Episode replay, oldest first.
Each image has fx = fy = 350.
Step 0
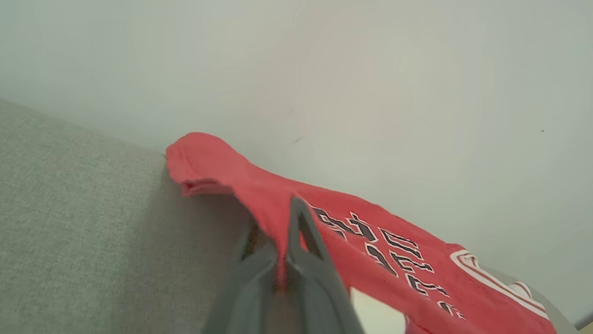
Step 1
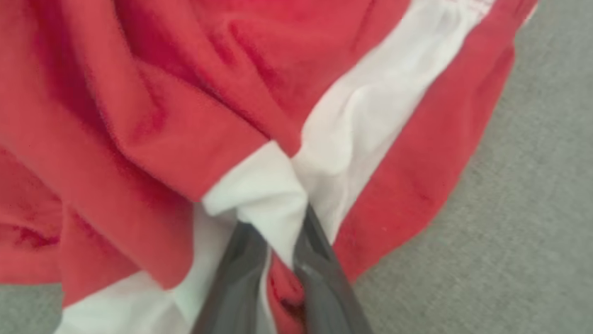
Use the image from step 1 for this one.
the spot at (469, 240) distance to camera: 0.100 meters.
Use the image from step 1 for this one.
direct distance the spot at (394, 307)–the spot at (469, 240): 0.030 meters.
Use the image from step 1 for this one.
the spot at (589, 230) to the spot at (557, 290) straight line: 0.024 meters.
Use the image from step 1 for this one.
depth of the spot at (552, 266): 0.102 meters.
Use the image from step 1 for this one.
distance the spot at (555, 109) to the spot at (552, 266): 0.055 meters.
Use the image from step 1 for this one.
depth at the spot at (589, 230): 0.109 meters.
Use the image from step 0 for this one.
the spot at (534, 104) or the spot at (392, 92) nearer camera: The spot at (392, 92).
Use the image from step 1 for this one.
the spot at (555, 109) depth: 0.124 meters.
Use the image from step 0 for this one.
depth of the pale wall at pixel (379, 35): 0.449 meters.
